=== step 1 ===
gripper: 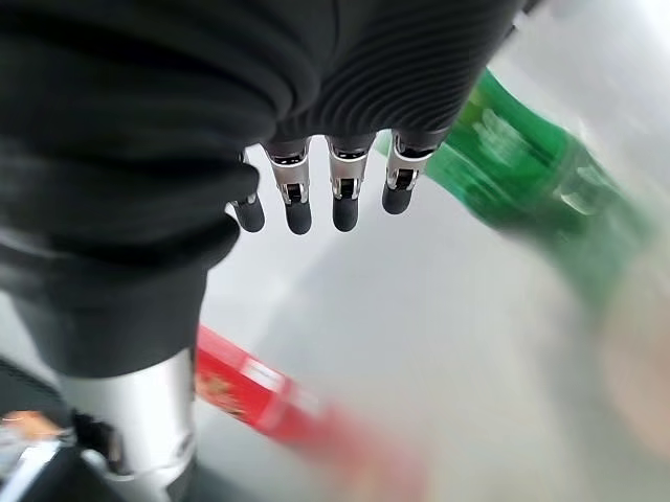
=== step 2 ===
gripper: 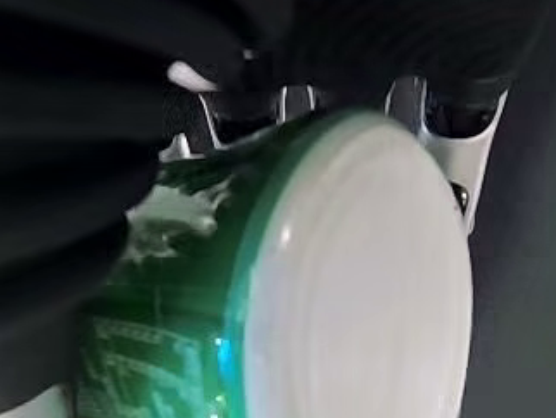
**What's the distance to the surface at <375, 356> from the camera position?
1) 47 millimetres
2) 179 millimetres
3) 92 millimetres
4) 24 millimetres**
3

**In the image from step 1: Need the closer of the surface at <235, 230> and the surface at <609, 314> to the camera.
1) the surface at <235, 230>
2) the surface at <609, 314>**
1

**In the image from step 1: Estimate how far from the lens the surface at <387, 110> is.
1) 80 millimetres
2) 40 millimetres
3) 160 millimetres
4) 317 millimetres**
1

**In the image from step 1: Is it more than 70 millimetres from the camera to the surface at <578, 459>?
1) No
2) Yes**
2

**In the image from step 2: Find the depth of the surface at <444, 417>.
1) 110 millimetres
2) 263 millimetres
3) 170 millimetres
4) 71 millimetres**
1

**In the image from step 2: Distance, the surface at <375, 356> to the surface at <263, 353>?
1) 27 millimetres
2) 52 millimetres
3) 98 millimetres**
1

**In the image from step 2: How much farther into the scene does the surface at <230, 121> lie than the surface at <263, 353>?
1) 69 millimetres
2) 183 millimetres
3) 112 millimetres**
1

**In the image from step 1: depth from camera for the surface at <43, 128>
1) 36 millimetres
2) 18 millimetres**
1

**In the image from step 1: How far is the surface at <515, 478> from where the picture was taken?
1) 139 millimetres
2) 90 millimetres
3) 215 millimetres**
1

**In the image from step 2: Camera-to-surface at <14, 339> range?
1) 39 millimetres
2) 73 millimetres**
2

